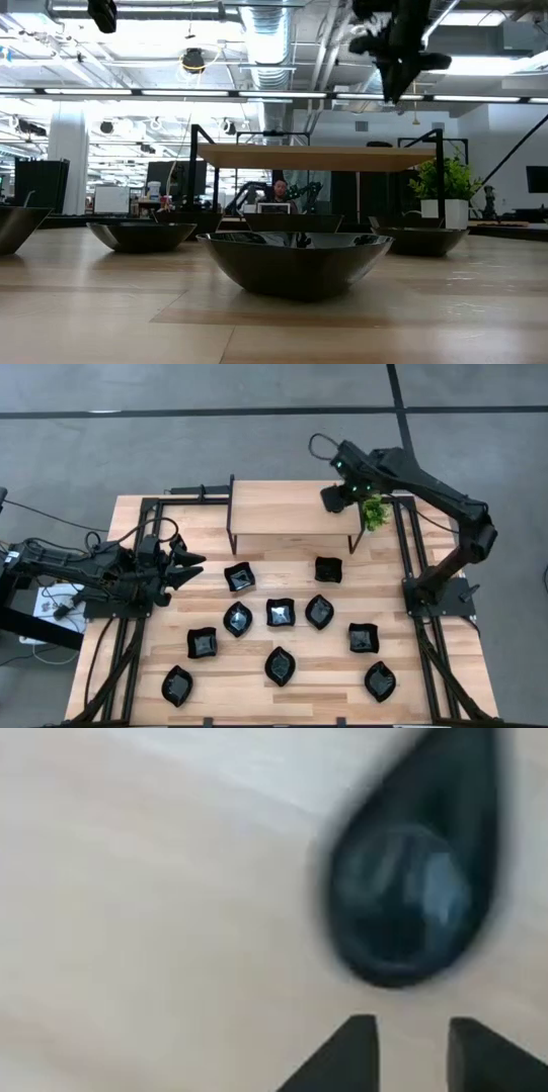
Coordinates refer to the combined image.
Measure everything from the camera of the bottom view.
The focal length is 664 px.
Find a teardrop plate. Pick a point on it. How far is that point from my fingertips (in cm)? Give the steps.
Where the fingertips would meet: at (413, 1041), depth ≈ 10.9 cm
Teardrop plate: at (410, 866), depth ≈ 17.9 cm
Forward = object depth - fingertip depth = 17.9 - 10.9 = 7.0 cm
Right of the fingertips ≈ 0.6 cm
Down from the fingertips ≈ -3.6 cm
Total distance = sqrt(forward^2 + right^2 + down^2) = sqrt(7.0^2 + 0.6^2 + (-3.6)^2) = 7.9 cm
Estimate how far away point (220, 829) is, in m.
0.207
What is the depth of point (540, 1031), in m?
0.202
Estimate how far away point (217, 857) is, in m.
0.207
